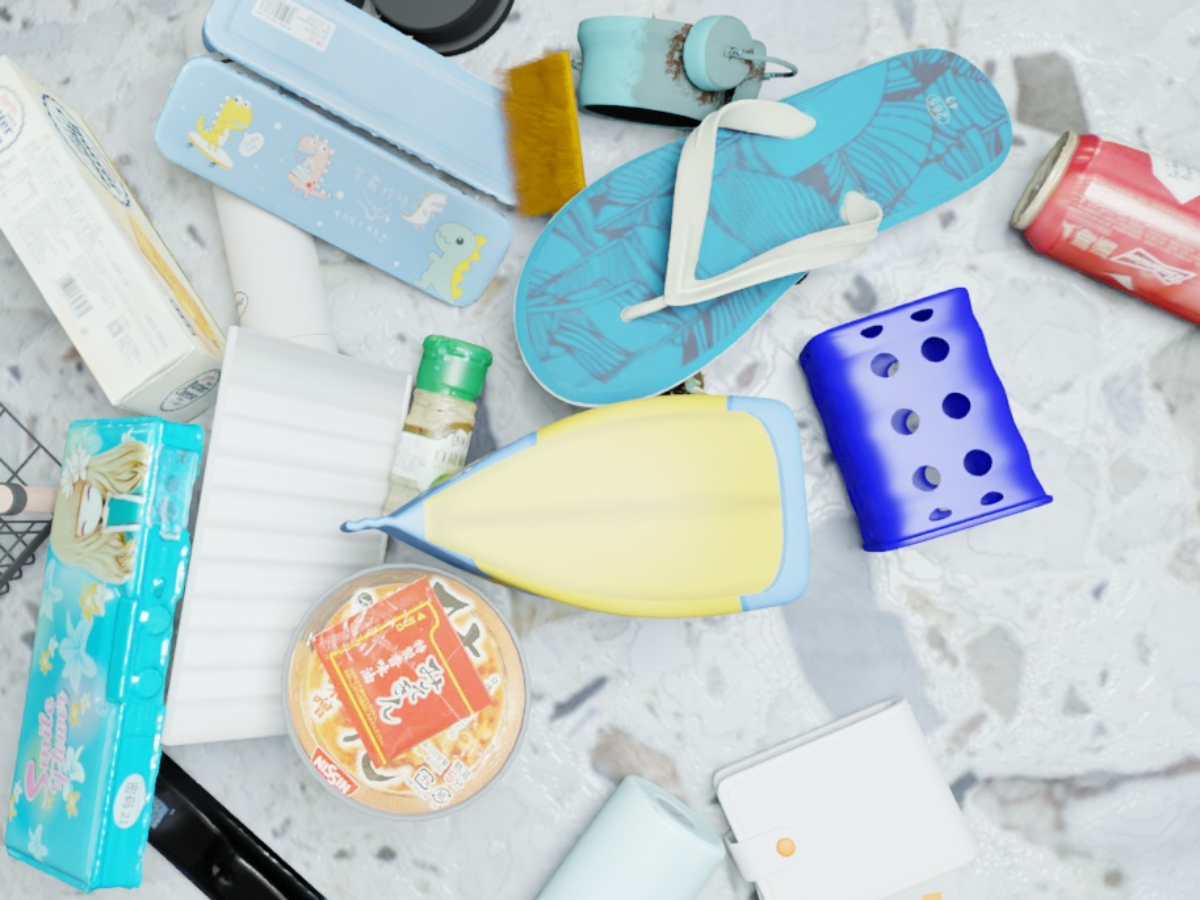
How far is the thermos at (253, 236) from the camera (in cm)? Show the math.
Edge pixels: (202, 8), (269, 336)
Real size across the line of sight ≈ 19.8 cm
Size in the image = √((269 - 202)² + (336 - 8)²) = 335 px
Focal length ≈ 1200 px
Depth = focal length × real size / size in the image = 1200 × 19.8 / 335 = 70.9 cm
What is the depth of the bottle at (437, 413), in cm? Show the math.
Edge pixels: (437, 334), (393, 511)
Real size across the line of sight ≈ 10.4 cm
Size in the image = √((437 - 393)² + (511 - 334)²) = 182 px
Depth = focal length × real size / size in the image = 1200 × 10.4 / 182 = 68.6 cm
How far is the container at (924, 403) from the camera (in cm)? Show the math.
Edge pixels: (884, 310), (959, 531)
Real size across the line of sight ≈ 12.0 cm
Size in the image = √((959 - 884)² + (531 - 310)²) = 233 px
Depth = focal length × real size / size in the image = 1200 × 12.0 / 233 = 61.8 cm
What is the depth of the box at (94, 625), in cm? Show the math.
Edge pixels: (142, 417), (73, 886)
Real size across the line of sight ≈ 25.4 cm
Size in the image = √((142 - 73)² + (886 - 417)²) = 474 px
Depth = focal length × real size / size in the image = 1200 × 25.4 / 474 = 64.3 cm
